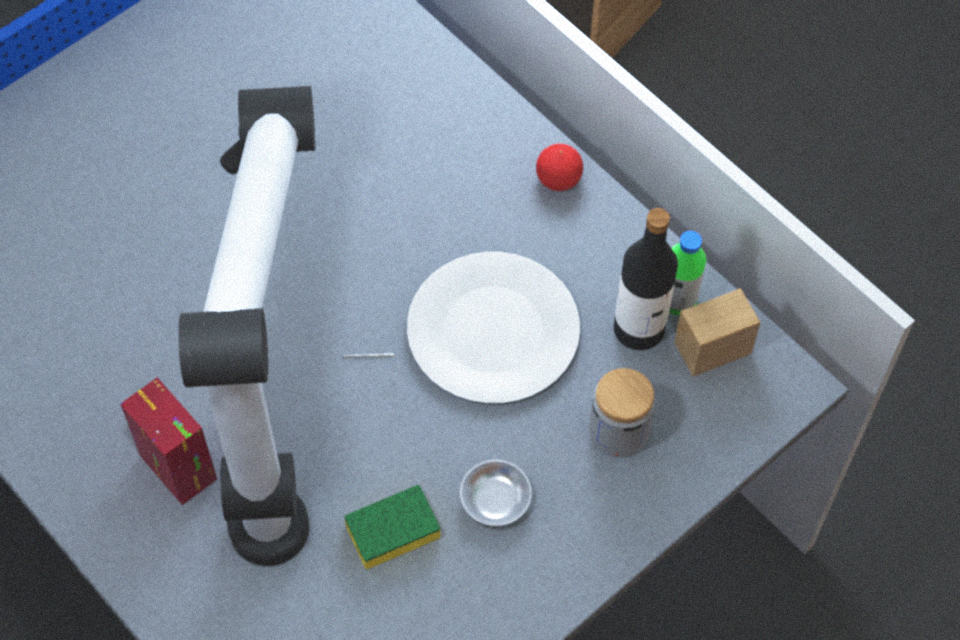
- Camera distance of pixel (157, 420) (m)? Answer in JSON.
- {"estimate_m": 2.3}
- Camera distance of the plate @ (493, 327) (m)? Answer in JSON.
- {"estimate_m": 2.6}
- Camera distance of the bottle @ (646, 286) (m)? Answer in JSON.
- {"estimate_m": 2.4}
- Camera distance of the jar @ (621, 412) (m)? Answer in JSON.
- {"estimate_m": 2.4}
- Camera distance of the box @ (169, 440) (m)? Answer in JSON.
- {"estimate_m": 2.3}
